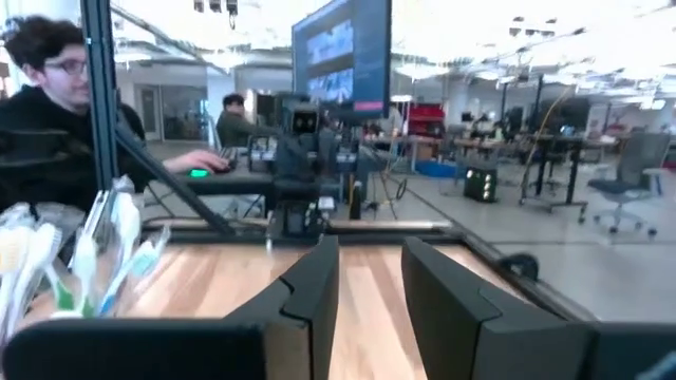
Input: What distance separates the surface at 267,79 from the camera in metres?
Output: around 4.66 m
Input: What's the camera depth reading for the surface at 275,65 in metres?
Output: around 4.63 m
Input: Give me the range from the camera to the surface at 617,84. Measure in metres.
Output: around 4.50 m
